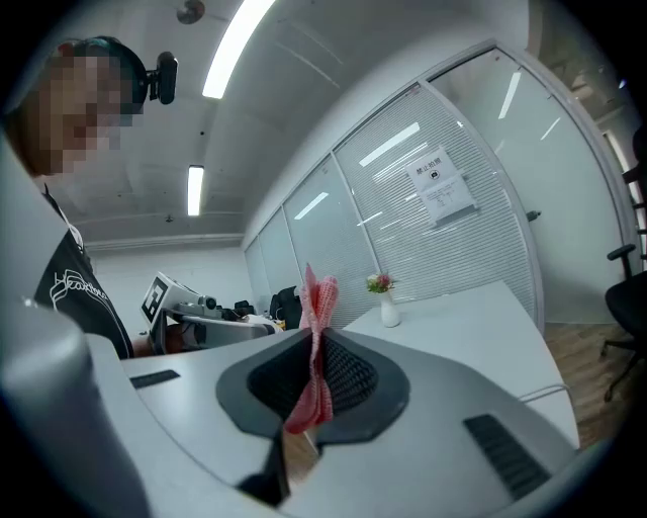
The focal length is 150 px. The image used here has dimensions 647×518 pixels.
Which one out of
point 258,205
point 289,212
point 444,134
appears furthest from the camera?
point 258,205

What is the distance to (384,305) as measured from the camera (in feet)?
2.679

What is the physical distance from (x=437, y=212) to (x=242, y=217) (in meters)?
4.187

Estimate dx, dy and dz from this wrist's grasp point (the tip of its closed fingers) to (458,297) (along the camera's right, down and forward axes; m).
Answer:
(0.845, 0.207, 0.625)

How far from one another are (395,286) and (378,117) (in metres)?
1.541

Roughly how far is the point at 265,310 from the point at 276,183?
2.734 metres

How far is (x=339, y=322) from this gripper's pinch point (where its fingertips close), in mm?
1785

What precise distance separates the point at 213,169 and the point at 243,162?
600 mm

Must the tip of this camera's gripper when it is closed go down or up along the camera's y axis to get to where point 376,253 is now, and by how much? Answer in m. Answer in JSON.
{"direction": "up", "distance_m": 0.071}

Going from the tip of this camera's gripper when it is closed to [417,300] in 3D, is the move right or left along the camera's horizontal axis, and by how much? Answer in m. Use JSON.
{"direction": "right", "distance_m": 0.739}

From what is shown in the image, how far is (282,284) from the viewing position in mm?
2588

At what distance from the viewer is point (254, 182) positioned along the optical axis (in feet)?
9.984

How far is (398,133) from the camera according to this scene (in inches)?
39.38

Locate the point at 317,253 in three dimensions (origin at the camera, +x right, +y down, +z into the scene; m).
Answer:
(-0.038, -0.024, 1.863)

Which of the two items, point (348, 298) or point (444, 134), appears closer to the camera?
point (444, 134)

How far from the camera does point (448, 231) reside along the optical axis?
881mm

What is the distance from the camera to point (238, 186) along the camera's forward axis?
10.026 feet

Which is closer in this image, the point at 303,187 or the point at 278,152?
the point at 303,187

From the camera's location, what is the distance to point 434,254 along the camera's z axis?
964 mm

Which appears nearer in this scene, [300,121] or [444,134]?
[444,134]

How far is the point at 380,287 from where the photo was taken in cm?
80.9

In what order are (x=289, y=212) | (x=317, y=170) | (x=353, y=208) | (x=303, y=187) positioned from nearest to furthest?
(x=353, y=208)
(x=317, y=170)
(x=303, y=187)
(x=289, y=212)

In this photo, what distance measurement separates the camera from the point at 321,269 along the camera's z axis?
184.3 cm

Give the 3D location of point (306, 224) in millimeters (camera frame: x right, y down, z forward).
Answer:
(-185, -408, 1961)

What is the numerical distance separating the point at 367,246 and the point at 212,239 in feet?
11.821

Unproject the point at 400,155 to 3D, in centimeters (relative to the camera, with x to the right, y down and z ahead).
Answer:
(64.9, -81.4, 103.3)

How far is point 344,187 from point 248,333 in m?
1.575
